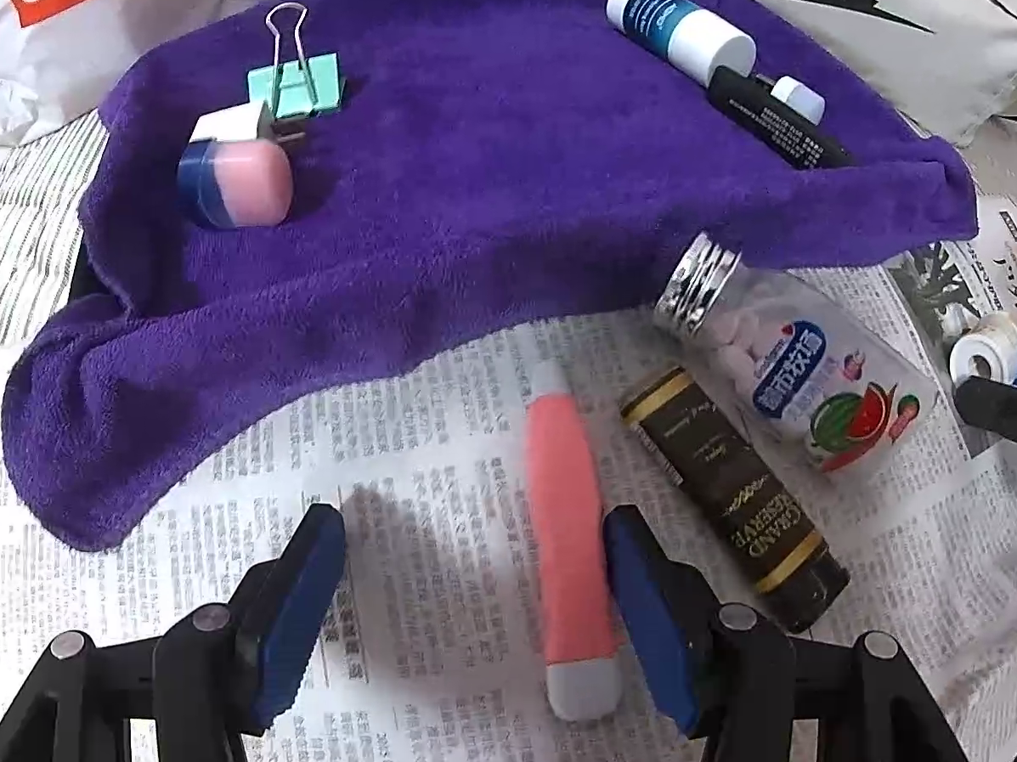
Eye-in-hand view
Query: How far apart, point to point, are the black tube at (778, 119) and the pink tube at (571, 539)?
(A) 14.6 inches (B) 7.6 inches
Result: B
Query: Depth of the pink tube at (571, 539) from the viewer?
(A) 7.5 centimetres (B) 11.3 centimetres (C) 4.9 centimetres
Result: B
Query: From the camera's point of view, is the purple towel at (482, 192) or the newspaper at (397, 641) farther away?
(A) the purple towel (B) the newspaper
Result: A
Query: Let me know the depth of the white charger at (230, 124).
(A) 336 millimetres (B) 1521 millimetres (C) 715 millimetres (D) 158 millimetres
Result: D
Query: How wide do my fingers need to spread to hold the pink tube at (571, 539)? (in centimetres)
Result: 1.5 centimetres
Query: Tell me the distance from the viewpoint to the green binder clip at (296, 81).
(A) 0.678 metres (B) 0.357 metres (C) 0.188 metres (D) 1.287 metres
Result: C
